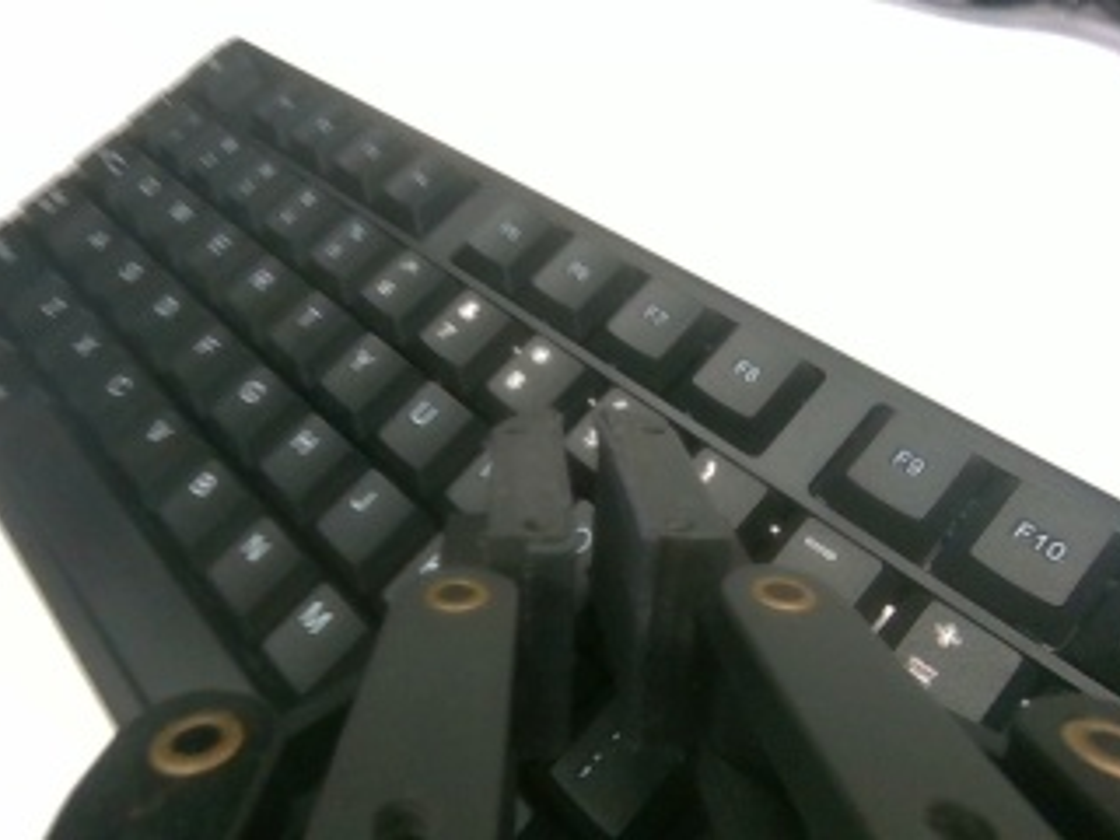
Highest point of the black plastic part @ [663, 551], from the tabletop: 5.0 centimeters.
